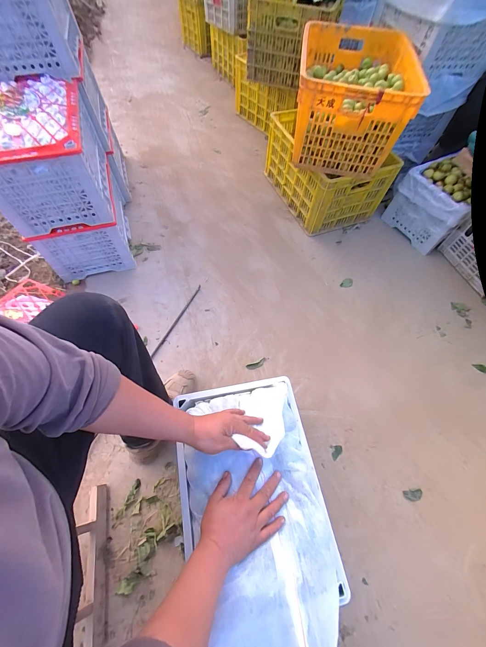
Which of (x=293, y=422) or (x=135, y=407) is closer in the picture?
(x=135, y=407)

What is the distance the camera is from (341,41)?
957 millimetres

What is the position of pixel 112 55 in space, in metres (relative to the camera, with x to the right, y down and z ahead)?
(-0.841, -1.735, 1.707)

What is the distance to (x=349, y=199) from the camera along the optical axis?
3.476 ft

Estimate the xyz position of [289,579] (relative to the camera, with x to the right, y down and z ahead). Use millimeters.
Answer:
(77, 428, 442)

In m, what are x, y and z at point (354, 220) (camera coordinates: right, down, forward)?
(0.496, -0.457, 1.171)

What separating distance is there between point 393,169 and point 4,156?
1.207 m

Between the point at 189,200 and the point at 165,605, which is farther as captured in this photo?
the point at 189,200

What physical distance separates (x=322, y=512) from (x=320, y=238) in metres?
1.010

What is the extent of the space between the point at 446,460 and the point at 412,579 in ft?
1.004

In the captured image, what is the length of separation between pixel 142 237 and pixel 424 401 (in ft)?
3.939

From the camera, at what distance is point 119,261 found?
1014 mm

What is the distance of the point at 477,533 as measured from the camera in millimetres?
667

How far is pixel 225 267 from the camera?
1065mm

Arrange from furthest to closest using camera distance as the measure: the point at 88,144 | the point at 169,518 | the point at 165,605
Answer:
the point at 88,144 > the point at 169,518 > the point at 165,605

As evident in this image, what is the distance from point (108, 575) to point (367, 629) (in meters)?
0.610

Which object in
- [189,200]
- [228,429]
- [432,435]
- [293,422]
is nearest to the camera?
[228,429]

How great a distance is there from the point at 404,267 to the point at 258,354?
708 mm

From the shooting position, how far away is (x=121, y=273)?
1.041 m

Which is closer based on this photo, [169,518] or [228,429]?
[228,429]

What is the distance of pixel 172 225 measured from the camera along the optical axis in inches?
45.88

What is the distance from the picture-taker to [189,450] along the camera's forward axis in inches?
21.75

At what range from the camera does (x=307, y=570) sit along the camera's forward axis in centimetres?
45.2
